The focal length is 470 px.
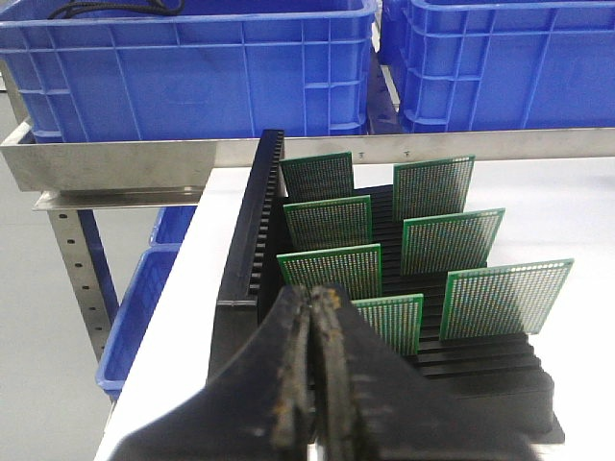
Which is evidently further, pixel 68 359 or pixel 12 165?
pixel 68 359

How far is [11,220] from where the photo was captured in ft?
6.467

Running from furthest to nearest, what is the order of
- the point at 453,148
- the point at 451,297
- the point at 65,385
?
the point at 65,385
the point at 453,148
the point at 451,297

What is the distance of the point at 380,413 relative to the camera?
0.064m

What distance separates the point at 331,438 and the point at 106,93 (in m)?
0.549

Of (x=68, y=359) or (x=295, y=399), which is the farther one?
(x=68, y=359)

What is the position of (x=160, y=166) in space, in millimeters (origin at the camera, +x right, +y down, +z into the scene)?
(-187, -54, 599)

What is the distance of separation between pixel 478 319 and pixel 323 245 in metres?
0.125

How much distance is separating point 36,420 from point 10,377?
18.9 cm

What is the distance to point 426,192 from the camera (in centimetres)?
38.6

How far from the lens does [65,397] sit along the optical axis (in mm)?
1199

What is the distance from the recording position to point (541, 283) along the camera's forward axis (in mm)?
251

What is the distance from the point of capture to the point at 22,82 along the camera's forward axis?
0.538 meters

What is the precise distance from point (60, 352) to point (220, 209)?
3.594 ft

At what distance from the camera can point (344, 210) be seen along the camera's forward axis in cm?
32.9

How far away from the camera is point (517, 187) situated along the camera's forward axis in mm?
525

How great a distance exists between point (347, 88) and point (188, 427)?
0.522m

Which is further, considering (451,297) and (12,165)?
(12,165)

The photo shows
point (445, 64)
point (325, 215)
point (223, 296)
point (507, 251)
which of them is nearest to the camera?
point (223, 296)

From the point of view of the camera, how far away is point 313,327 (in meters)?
0.114

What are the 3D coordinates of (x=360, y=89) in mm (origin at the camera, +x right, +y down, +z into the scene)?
(62, -142, 562)

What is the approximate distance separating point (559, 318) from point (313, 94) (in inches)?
13.61

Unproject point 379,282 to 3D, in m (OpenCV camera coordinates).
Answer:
(0.046, 0.047, 0.303)
